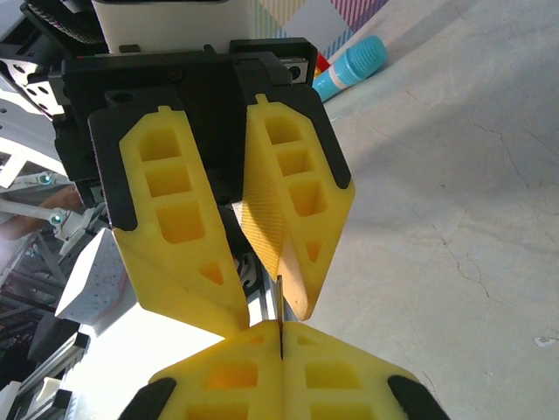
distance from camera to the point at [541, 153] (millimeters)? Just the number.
246

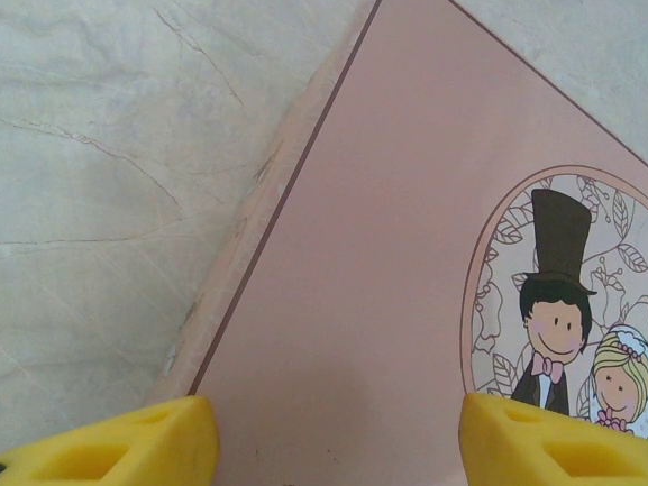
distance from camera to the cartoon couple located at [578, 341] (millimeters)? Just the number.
140

